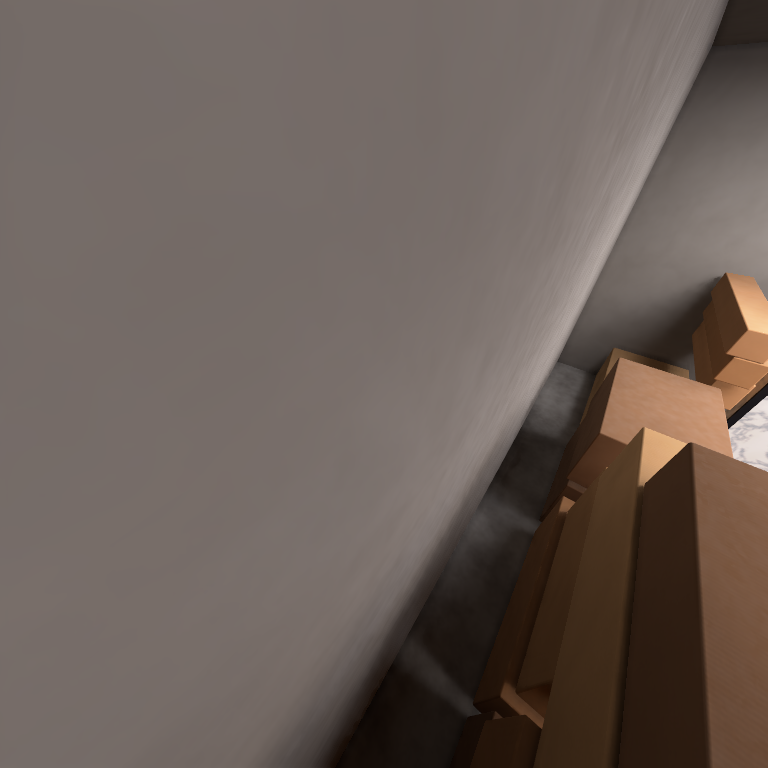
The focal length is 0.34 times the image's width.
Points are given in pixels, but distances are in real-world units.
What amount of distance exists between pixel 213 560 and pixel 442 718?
7.584ft

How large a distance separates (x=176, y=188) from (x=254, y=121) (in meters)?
0.03

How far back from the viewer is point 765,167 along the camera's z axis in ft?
7.96

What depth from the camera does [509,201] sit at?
0.777 ft

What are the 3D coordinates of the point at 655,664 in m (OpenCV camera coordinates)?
(0.575, 0.594, 0.629)

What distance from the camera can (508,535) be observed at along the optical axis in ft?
7.74

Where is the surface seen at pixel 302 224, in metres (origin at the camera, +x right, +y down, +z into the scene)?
(-0.027, -0.052, 0.098)

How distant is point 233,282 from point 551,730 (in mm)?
1360

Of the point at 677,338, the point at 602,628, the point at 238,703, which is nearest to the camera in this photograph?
the point at 238,703

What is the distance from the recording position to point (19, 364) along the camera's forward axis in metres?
0.06

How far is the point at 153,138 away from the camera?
62mm

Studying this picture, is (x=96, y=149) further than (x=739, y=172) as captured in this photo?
No

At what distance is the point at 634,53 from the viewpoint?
1.214 feet

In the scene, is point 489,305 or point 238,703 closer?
point 238,703

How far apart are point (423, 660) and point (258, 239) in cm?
241.9

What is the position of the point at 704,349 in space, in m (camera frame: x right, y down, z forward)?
(2.911, -0.313, 2.695)

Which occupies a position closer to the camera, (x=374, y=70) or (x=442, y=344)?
(x=374, y=70)

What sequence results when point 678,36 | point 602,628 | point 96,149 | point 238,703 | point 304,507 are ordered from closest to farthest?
point 96,149
point 304,507
point 238,703
point 678,36
point 602,628

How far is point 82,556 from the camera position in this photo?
3.34 inches

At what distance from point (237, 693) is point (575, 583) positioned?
1.43 meters

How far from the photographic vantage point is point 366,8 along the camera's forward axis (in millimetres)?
86

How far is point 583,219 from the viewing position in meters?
0.60

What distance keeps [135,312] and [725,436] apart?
2791 millimetres
